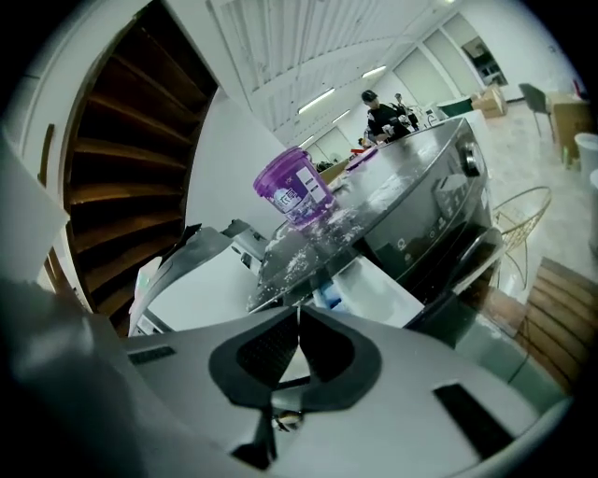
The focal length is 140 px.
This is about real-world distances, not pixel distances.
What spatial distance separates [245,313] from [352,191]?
448mm

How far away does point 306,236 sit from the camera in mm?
287

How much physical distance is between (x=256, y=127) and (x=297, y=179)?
1.538 metres

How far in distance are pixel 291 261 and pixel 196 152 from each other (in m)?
1.756

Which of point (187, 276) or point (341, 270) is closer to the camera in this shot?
point (341, 270)

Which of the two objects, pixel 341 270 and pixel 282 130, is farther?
pixel 282 130

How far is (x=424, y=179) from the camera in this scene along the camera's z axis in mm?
139

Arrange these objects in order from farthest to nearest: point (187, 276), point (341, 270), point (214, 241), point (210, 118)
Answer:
point (210, 118) > point (214, 241) > point (187, 276) > point (341, 270)

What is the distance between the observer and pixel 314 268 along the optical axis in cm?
16.9

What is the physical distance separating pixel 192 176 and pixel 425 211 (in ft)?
6.090

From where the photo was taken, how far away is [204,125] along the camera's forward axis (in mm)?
1143

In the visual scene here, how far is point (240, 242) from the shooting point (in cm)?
103.9

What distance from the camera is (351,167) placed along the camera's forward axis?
519 mm

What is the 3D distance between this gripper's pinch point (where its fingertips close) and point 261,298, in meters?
0.119

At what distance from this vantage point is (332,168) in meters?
1.066

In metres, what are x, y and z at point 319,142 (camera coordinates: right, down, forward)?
(0.797, -3.620, 4.827)

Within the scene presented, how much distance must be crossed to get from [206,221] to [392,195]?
173.3 cm

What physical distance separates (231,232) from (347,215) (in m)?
1.005

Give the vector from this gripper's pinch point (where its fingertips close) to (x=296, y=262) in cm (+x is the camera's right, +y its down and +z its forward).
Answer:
(0.4, -1.1, 11.1)

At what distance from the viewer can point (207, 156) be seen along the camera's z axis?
1.258m

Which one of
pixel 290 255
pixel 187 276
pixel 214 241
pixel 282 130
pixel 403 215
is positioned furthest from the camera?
pixel 282 130

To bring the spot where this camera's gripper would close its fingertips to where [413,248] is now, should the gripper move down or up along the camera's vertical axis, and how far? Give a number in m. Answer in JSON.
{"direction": "up", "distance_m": 0.036}

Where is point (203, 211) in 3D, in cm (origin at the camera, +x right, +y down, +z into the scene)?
(-107.4, -27.7, 140.3)

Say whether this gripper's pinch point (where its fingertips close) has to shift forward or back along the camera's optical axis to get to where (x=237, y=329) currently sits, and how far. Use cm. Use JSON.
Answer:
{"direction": "back", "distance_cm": 4.4}

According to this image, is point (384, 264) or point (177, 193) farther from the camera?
point (177, 193)

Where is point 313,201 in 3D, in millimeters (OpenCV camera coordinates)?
(34, -80, 315)

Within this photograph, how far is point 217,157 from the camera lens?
4.218 feet
